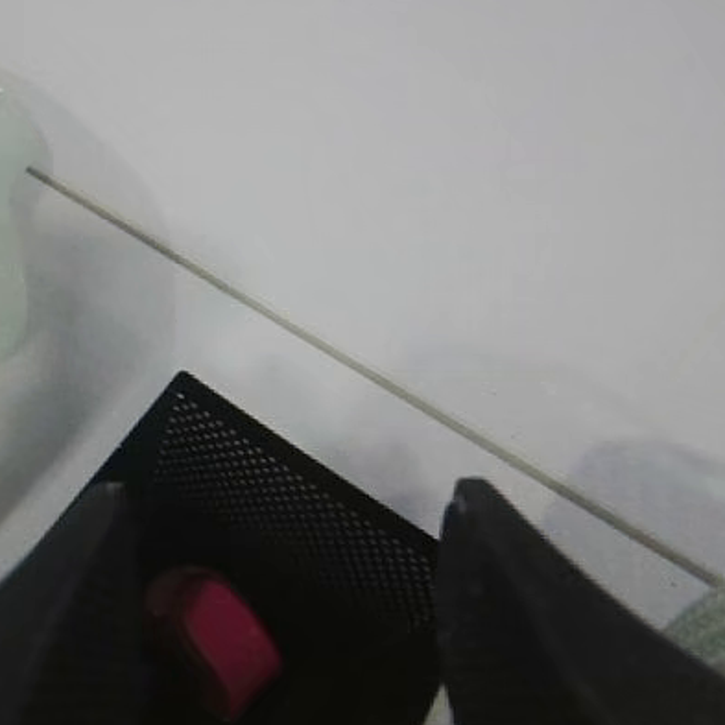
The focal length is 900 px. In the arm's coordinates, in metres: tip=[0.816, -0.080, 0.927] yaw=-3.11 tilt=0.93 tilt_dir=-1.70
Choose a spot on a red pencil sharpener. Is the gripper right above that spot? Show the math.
Red pencil sharpener: at (218, 642)
Going straight down, the gripper lands at: (182, 636)
Offset right in the image ≈ 0.008 m
Offset up in the image ≈ -0.002 m
Image right, in the arm's axes = (cos(yaw), sin(yaw)) = (cos(-3.11), sin(-3.11)) = (-1.000, -0.032)
Image up, in the arm's axes = (-sin(yaw), cos(yaw)) = (0.032, -1.000)
Move = offset right · image right + offset up · image up = 0.008 · (-1.000, -0.032) + (-0.002) · (0.032, -1.000) = (-0.008, 0.002) m
New position = tip + move = (0.816, -0.080) + (-0.008, 0.002) = (0.808, -0.078) m
Distance to move = √((-0.008)² + 0.002²) = 0.008 m
Lined up (within 0.02 m)? 0.008 < 0.02, so yes
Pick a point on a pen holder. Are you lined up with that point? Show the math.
Pen holder: at (327, 546)
Going straight down, the gripper lands at: (182, 636)
Offset right in the image ≈ 0.023 m
Offset up in the image ≈ 0.010 m
Image right, in the arm's axes = (cos(yaw), sin(yaw)) = (cos(-3.11), sin(-3.11)) = (-1.000, -0.032)
Image up, in the arm's axes = (-sin(yaw), cos(yaw)) = (0.032, -1.000)
Move = offset right · image right + offset up · image up = 0.023 · (-1.000, -0.032) + 0.010 · (0.032, -1.000) = (-0.023, -0.011) m
New position = tip + move = (0.816, -0.080) + (-0.023, -0.011) = (0.793, -0.091) m
Distance to move = √((-0.023)² + (-0.011)²) = 0.025 m
Lined up (within 0.02 m)? 0.025 ≥ 0.02, so no
